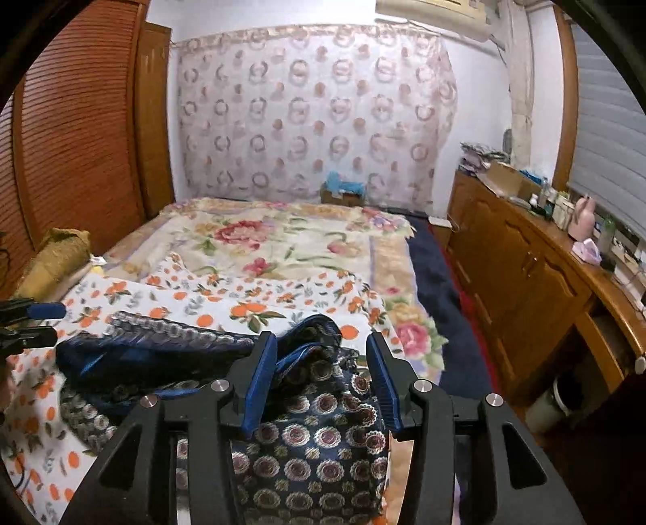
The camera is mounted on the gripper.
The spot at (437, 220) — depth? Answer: approx. 1.868 metres
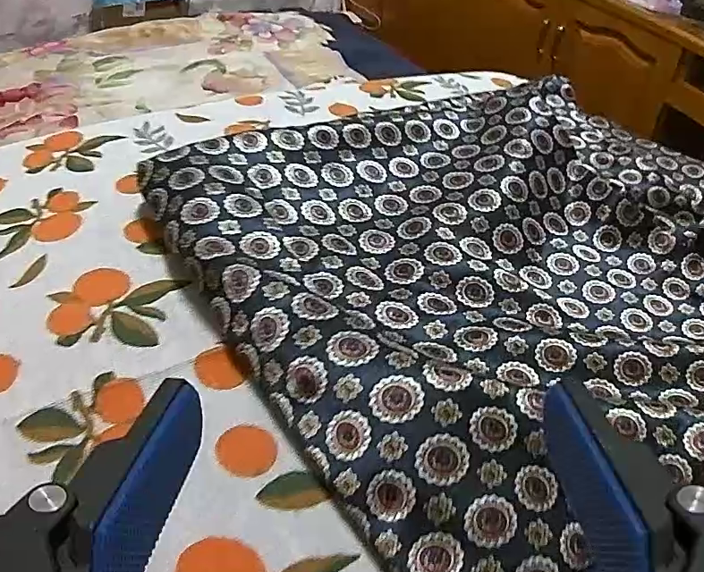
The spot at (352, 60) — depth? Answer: approx. 1.120 metres
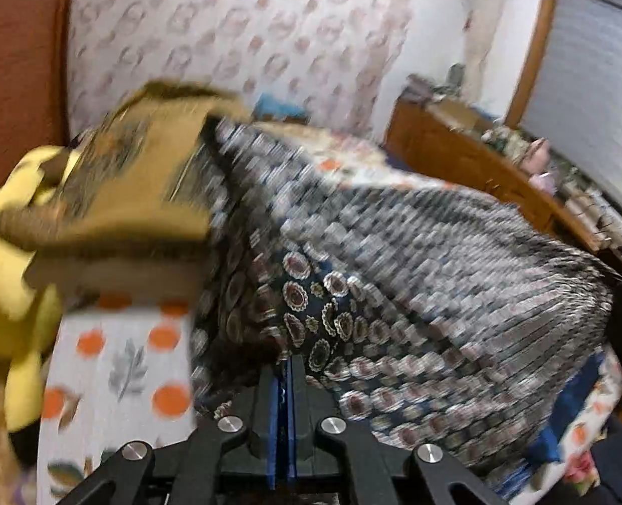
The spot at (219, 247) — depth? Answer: approx. 0.164 metres
